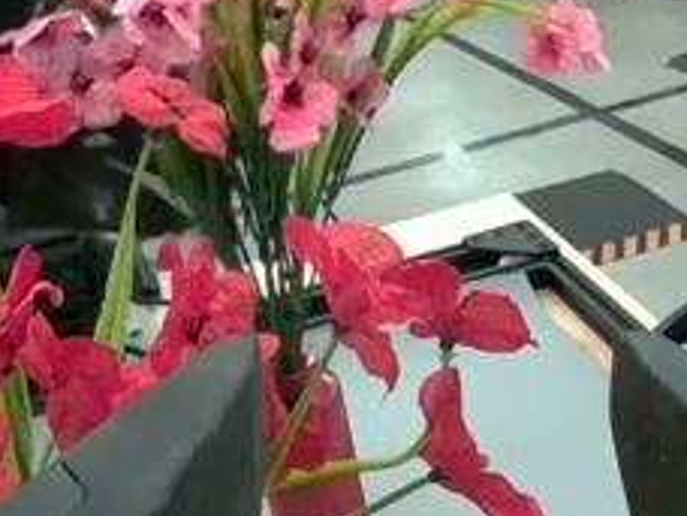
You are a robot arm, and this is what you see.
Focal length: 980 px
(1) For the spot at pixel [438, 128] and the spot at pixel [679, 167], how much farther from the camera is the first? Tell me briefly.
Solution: Something like 68 cm.
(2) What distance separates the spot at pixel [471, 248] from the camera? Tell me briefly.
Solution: 83 cm, roughly.
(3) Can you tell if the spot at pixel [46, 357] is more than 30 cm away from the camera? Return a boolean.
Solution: False
